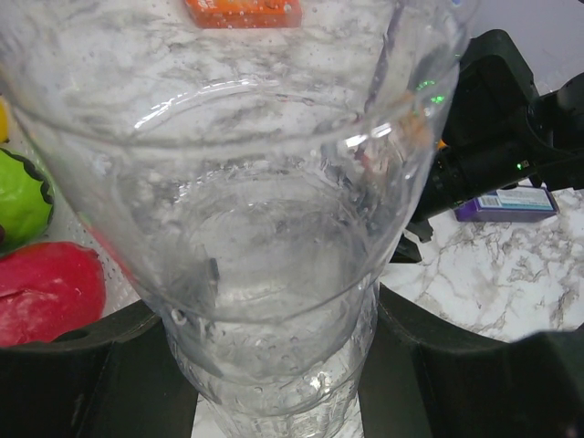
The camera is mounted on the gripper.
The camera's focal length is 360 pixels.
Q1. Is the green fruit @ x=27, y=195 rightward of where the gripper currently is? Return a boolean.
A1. false

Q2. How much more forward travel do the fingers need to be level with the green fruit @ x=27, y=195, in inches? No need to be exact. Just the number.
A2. 4

